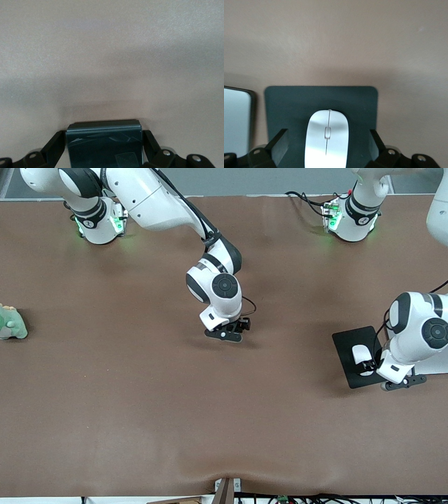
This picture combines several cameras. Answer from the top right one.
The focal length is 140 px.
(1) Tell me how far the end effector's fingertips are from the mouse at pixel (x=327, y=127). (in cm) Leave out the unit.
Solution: 2.2
